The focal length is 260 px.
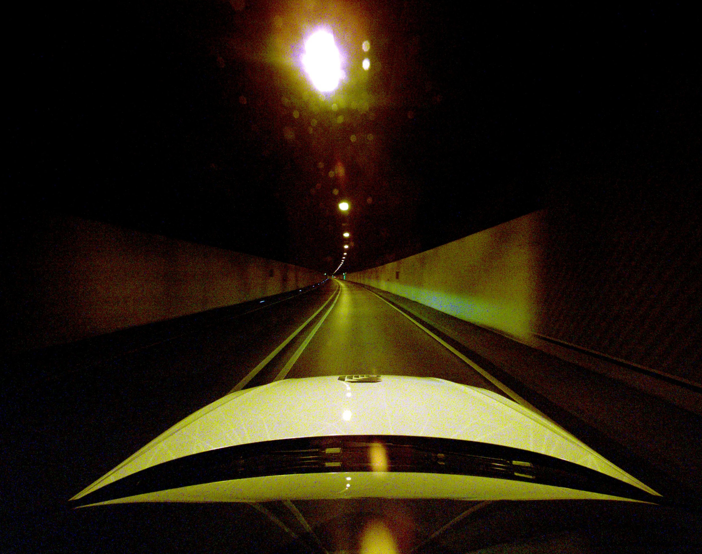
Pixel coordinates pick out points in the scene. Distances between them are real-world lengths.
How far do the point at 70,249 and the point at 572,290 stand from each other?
9608mm

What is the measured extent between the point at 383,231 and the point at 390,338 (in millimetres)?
14333

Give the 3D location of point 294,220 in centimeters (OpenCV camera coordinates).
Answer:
(-371, -326, 1587)

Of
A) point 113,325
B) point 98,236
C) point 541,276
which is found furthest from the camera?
point 113,325

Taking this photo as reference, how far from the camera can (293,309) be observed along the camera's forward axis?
40.5 feet

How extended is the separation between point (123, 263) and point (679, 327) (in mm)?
10408

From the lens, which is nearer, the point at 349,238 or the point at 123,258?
the point at 123,258

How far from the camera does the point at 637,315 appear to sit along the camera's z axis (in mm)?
3091

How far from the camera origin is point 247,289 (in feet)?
49.8

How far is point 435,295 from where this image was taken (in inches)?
432

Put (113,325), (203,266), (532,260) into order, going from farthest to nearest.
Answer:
(203,266)
(113,325)
(532,260)

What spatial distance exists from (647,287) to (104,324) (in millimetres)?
10207

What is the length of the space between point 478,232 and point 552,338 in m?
3.64

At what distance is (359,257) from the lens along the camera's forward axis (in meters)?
46.7

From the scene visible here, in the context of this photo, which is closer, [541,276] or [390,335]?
[541,276]

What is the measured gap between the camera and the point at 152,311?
8010 mm

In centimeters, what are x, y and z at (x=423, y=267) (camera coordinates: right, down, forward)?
(334, -39, 1306)

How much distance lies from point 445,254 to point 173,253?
9645mm

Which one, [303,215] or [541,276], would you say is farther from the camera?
[303,215]

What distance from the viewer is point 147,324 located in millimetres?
7315

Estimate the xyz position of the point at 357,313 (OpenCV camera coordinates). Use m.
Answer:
(0.08, 1.54, 10.91)

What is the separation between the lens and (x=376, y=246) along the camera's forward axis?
2904cm

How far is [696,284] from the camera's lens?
2.58m
